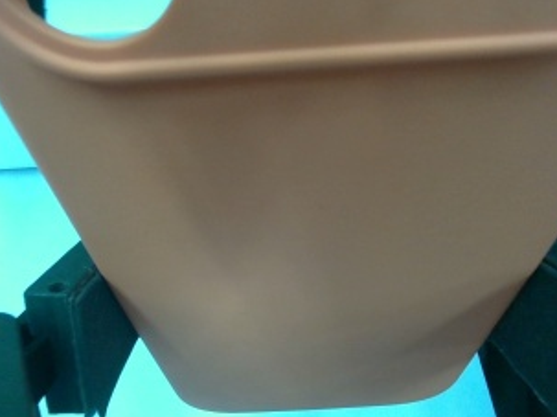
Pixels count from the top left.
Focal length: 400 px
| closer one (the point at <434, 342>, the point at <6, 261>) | point at <434, 342> |
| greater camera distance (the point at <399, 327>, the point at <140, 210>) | point at <399, 327> |
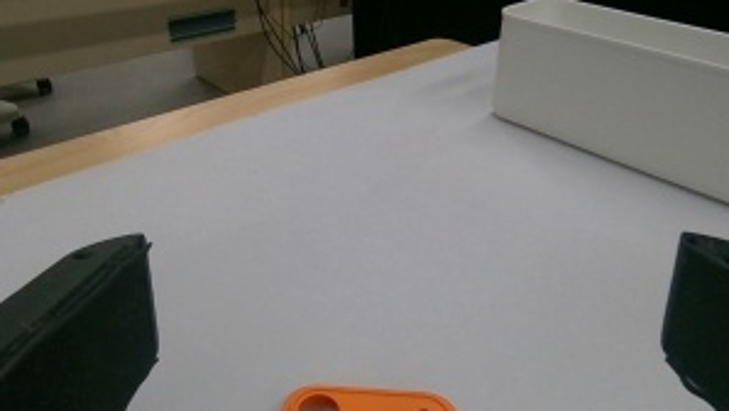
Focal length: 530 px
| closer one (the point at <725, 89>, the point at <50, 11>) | point at <725, 89> |
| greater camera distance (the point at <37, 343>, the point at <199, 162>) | point at <199, 162> |
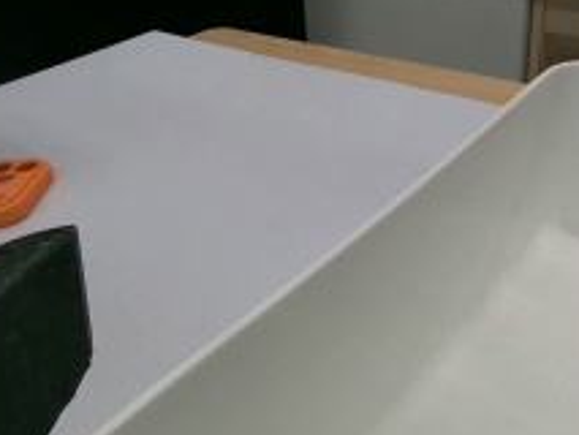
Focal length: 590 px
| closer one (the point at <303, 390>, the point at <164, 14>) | point at <303, 390> |
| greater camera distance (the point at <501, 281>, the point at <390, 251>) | point at <501, 281> |
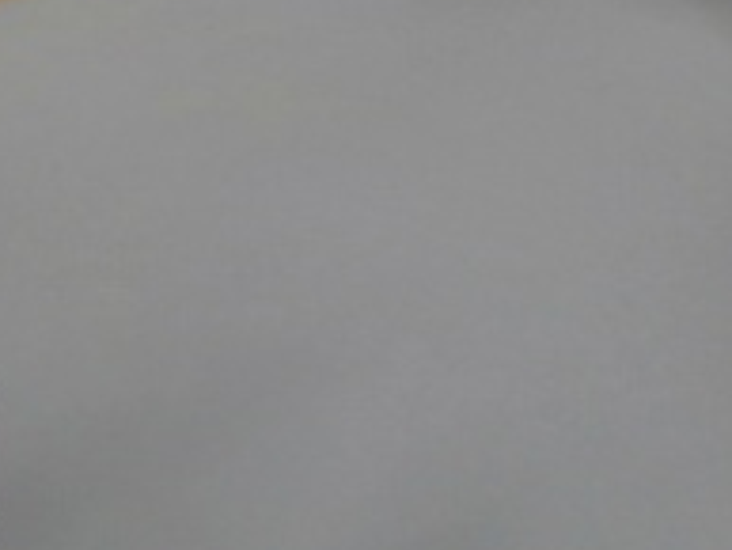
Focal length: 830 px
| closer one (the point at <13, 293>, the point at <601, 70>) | point at <13, 293> |
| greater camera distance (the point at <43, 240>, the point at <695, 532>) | point at <43, 240> |
